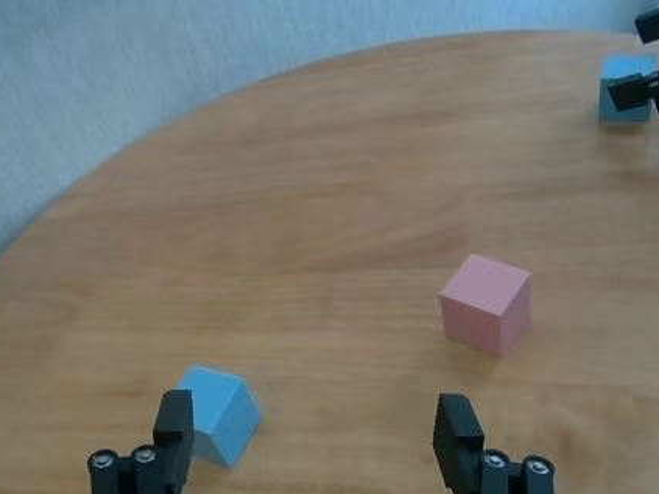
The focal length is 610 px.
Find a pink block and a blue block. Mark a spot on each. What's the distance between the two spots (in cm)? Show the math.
Pink block: pixel (486, 299), depth ≈ 27.1 cm
Blue block: pixel (226, 412), depth ≈ 26.7 cm
Difference across the image ≈ 12.5 cm
Depth difference = 27.1 − 26.7 = 0.4 cm
Total distance = √(difference across the image² + depth difference²) = √(12.5² + 0.4²) = 12.5 cm
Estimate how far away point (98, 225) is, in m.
0.47
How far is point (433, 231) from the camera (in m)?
0.36
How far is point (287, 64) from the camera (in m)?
0.68
